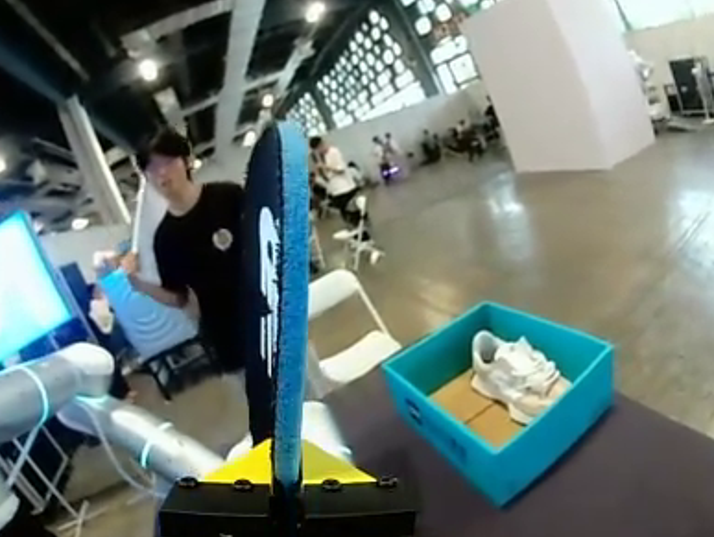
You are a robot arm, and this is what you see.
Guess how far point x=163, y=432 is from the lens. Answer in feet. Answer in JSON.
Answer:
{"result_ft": 1.9}
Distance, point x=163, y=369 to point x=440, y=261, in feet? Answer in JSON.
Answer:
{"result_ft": 10.0}
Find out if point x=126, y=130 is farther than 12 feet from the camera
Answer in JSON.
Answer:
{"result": true}
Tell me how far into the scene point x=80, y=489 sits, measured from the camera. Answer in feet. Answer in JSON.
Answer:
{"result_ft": 6.6}
